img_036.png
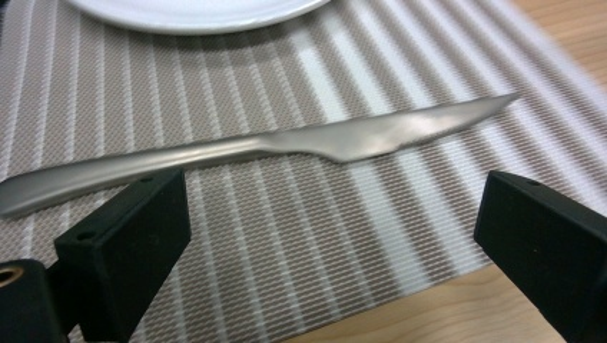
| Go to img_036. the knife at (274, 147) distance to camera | 0.135 m. |
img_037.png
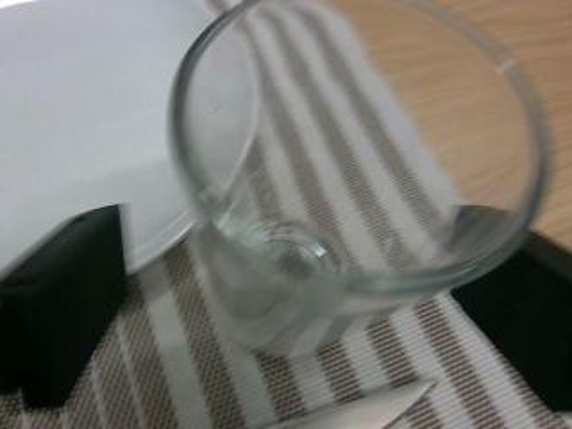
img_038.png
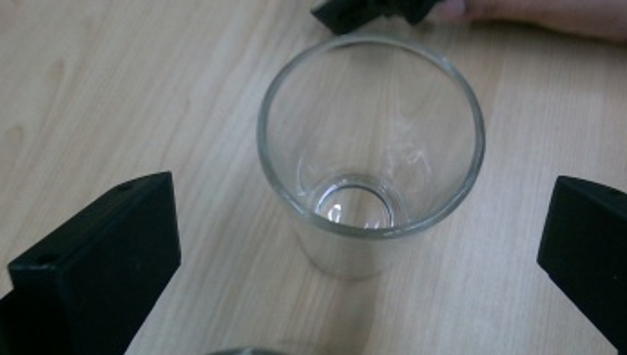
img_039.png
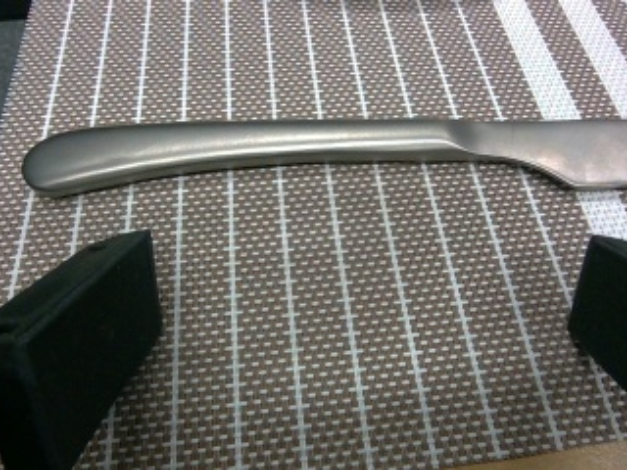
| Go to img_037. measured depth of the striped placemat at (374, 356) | 0.156 m. |
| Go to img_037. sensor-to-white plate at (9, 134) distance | 0.176 m. |
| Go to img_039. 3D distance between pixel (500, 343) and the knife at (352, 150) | 0.059 m. |
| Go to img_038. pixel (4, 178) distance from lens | 0.232 m. |
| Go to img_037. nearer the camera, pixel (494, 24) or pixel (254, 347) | Pixel (254, 347). |
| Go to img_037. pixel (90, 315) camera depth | 0.073 m. |
